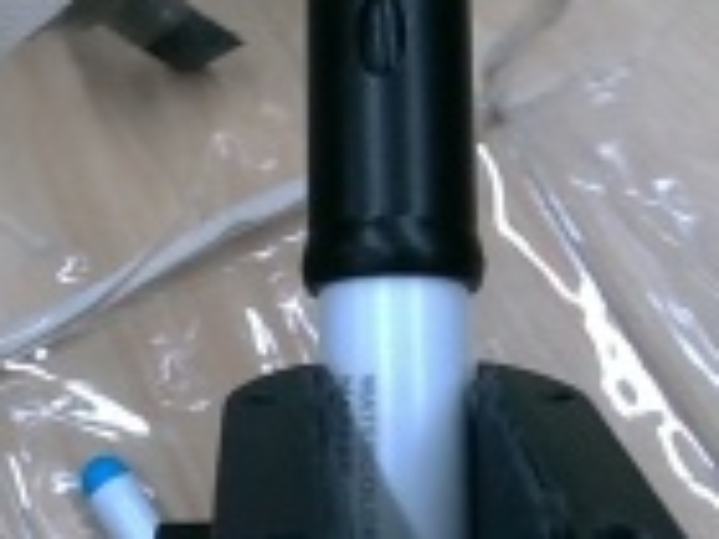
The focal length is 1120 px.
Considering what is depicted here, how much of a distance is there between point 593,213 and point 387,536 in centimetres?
26.2

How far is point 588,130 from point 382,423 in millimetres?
274

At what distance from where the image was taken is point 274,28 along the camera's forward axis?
1.262 ft

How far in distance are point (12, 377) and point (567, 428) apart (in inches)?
10.31

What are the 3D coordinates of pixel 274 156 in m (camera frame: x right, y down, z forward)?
(-0.028, -0.036, 0.363)

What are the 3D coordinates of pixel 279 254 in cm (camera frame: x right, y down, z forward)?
(-2.5, -0.4, 34.9)

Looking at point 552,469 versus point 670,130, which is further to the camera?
point 670,130

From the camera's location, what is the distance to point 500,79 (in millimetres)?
377

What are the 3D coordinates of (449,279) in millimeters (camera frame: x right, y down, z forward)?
(9, 1, 120)

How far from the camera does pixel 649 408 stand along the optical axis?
0.331 meters

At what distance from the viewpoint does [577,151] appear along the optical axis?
14.44 inches

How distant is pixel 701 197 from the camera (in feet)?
1.184

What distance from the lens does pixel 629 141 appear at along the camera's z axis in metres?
0.369

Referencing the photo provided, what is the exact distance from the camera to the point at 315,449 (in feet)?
0.309

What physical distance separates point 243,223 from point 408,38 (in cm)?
22.6

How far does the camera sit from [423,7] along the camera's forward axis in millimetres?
125

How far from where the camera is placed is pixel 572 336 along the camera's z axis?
340mm

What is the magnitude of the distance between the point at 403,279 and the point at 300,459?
0.030m

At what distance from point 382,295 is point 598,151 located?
26.4 cm
